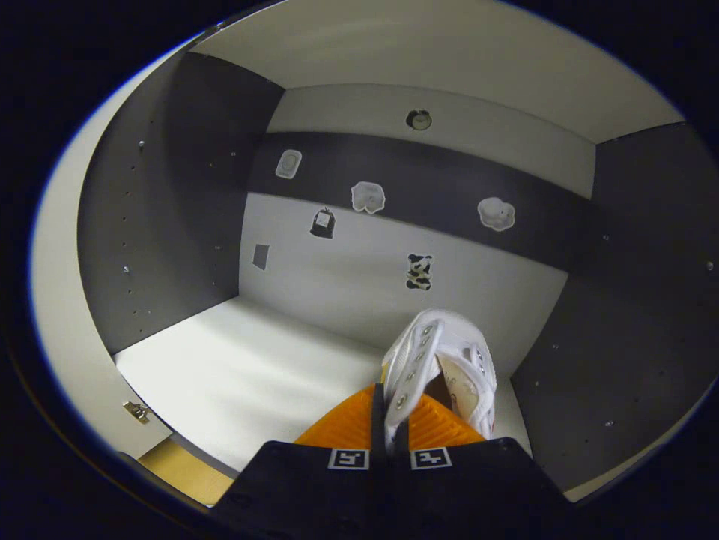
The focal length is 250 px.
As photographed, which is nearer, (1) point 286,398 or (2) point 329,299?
(1) point 286,398

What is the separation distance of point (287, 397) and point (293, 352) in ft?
0.286

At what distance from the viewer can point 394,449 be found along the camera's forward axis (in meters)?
0.067

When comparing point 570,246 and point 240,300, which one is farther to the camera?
point 240,300

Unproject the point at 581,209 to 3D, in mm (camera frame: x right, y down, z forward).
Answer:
(278, -92, 193)

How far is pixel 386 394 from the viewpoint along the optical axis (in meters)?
0.117

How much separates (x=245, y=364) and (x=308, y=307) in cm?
14.2

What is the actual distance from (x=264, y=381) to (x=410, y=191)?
0.998 feet

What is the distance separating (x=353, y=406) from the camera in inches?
4.19

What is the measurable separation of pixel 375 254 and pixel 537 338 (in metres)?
0.264

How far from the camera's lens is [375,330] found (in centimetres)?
33.1

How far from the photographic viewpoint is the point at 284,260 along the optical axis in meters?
0.348

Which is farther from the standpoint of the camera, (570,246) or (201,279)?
(201,279)

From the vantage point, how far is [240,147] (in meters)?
0.279

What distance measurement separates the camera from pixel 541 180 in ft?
0.679

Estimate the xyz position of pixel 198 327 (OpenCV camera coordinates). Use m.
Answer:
(-0.239, 0.091, 0.281)

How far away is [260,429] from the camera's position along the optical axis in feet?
0.528

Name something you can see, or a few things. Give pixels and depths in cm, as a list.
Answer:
- shelf (242, 367): 24.0 cm
